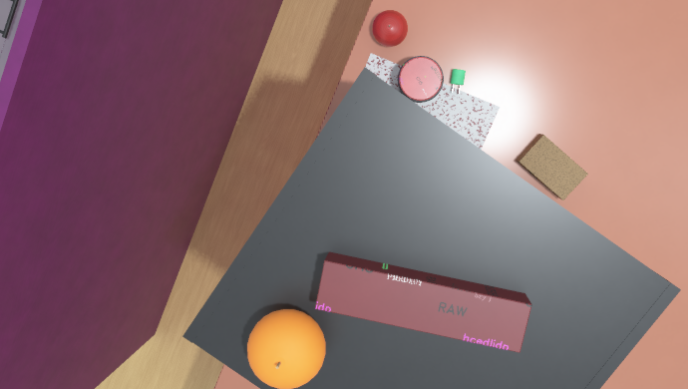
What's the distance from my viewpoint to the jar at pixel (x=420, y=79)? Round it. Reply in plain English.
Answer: It's roughly 112 cm from the lens.
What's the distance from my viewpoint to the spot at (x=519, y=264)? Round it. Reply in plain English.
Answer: It's roughly 60 cm from the lens.
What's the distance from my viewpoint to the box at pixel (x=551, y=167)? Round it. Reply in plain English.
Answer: It's roughly 118 cm from the lens.
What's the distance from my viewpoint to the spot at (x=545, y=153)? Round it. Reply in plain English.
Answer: It's roughly 117 cm from the lens.
